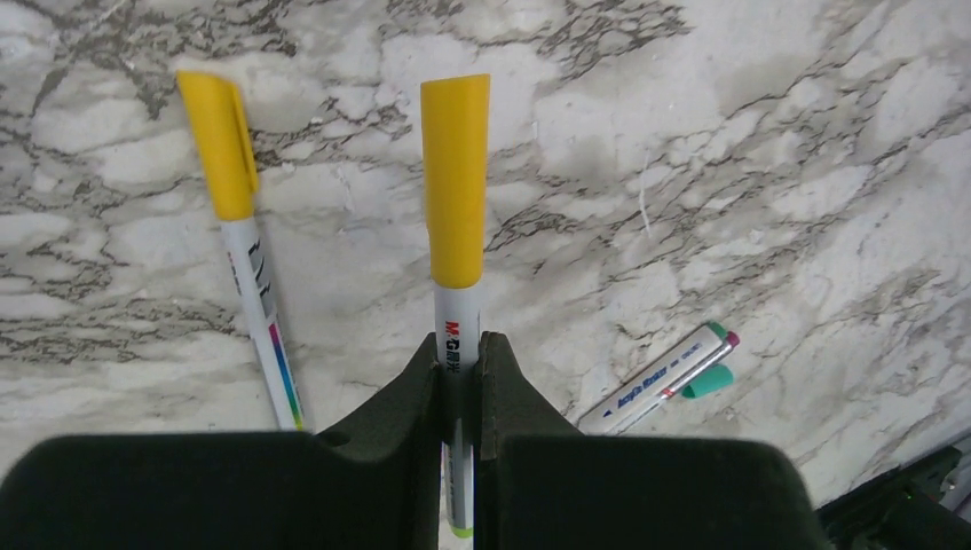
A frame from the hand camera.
Q: If the yellow cap at pixel (211, 94) is tapped gently on its left side as the camera sees it, so it shifts a bit, are the teal cap at pixel (716, 377) and the yellow cap at pixel (211, 94) further apart or closer together afterwards?
A: Closer together.
Q: Once the photo is flipped left to right, which side of the frame holds the yellow cap at pixel (211, 94), left or right?
A: Right.
Q: If this image were a map with north pointing down, which of the yellow cap at pixel (211, 94) or the teal cap at pixel (716, 377) would lie further north?
A: The teal cap.
Q: Would the teal cap at pixel (716, 377) be cut away before the middle if you cropped the photo bit by bit from its right side?
A: Yes.
